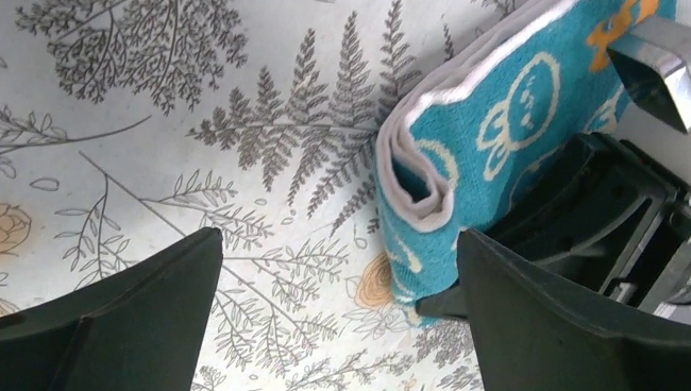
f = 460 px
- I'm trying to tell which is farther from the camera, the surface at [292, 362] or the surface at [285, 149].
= surface at [292, 362]
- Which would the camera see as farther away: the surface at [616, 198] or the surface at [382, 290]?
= surface at [382, 290]
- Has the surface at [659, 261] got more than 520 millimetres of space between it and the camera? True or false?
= False.
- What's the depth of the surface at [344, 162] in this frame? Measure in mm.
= 192
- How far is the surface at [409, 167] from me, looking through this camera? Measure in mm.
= 180
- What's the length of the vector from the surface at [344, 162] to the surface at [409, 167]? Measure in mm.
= 28
